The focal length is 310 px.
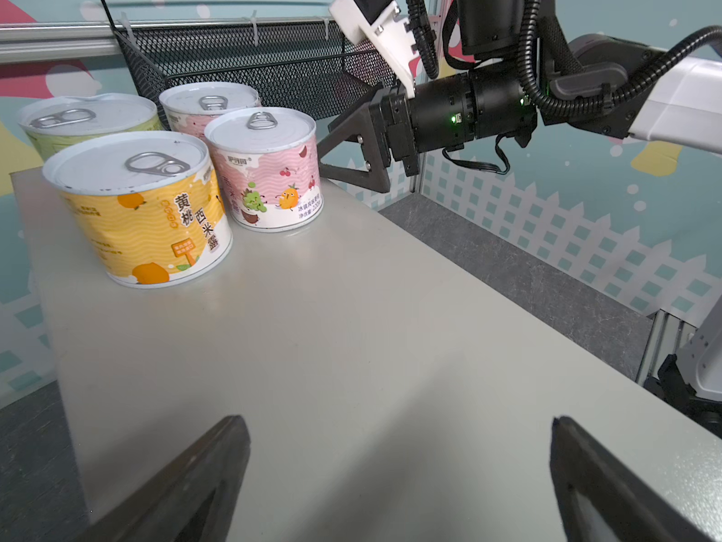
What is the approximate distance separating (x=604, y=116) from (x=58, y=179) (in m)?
0.35

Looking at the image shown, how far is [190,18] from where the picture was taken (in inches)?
18.48

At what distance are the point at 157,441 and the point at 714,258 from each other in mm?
874

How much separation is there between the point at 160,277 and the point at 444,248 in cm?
68.8

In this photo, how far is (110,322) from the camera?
0.607ft

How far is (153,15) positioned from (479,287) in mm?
552

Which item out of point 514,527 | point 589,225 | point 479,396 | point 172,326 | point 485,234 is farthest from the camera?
point 485,234

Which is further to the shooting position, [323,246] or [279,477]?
[323,246]

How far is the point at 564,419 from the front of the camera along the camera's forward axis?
8.5 cm

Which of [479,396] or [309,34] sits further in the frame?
[309,34]

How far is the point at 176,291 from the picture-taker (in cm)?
20.1

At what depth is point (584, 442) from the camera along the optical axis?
0.07 meters

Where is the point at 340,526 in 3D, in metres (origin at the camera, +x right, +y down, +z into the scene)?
(-0.006, 0.088, 0.117)

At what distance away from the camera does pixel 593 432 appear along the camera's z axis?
13.5 centimetres

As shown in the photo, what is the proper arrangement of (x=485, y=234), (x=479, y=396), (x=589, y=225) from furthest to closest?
1. (x=485, y=234)
2. (x=589, y=225)
3. (x=479, y=396)

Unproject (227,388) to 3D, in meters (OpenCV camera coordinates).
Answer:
(-0.062, 0.052, 0.157)

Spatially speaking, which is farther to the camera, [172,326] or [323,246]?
[323,246]

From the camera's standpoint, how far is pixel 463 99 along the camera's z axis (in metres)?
0.25

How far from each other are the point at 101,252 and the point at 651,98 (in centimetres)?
38.2

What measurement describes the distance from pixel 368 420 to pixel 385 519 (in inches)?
1.38

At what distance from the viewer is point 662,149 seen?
51.4 centimetres

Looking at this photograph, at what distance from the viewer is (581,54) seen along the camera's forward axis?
219mm

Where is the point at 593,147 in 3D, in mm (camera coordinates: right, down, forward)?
(504, -252, 598)
